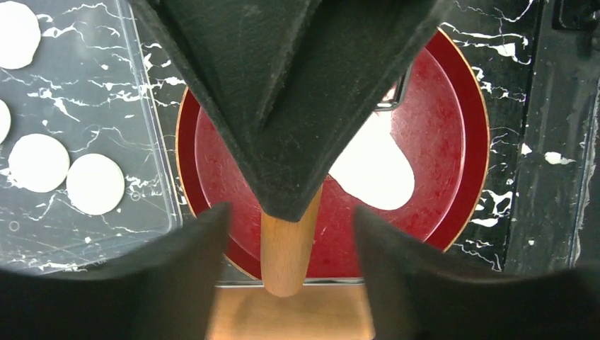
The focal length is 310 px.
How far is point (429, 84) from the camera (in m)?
0.310
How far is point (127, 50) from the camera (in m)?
0.325
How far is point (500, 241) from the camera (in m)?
0.315
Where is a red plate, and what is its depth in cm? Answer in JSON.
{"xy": [438, 122], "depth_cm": 31.1}
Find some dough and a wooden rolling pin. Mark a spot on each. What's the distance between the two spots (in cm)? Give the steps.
Dough: at (94, 177), depth: about 32.8 cm
Wooden rolling pin: at (286, 236), depth: about 12.2 cm
Gap in the image plane: about 21.4 cm
Depth gap = 32.8 - 12.2 = 20.6 cm
Total distance = sqrt(gap in the image plane^2 + depth gap^2) = sqrt(21.4^2 + 20.6^2) = 29.7 cm
